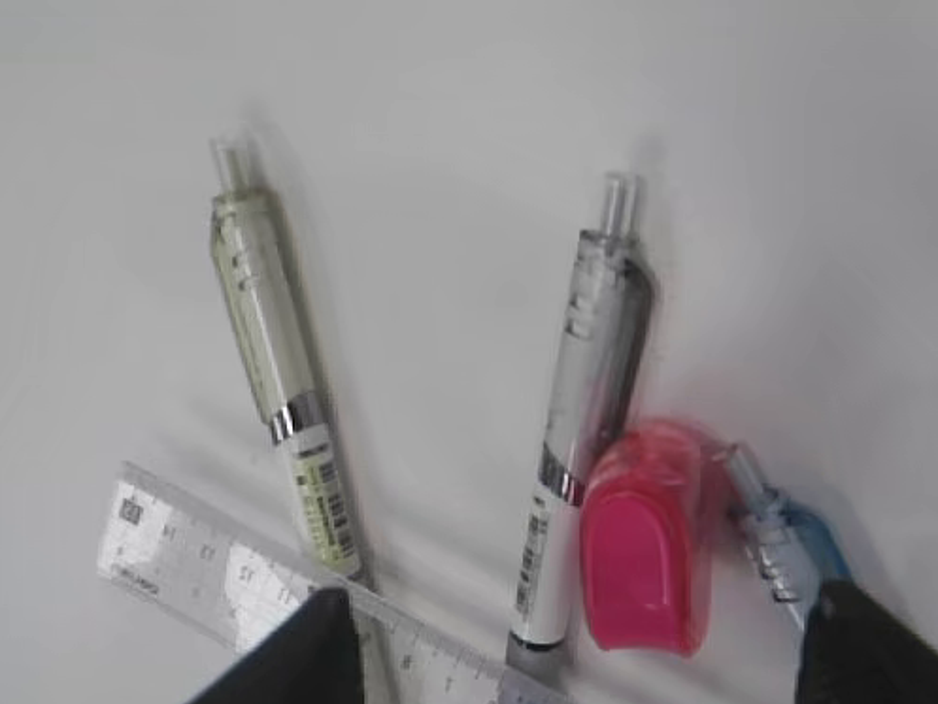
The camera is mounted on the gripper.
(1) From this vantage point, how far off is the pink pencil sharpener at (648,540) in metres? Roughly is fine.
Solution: 0.15 m
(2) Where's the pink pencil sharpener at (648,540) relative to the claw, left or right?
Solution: right
